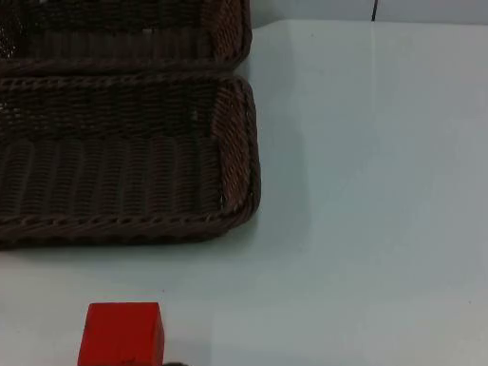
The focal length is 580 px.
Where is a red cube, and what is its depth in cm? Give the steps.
Pixel: (123, 337)
Endpoints: (80, 349), (162, 349)
Size in pixels = 162 − 80 = 82 px
Actual size ≈ 5.7 cm
Distance = focal length × actual size / size in pixels = 580 × 5.7 / 82 = 40.3 cm
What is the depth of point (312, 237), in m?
0.50
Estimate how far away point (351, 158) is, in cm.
55.6
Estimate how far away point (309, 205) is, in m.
0.52
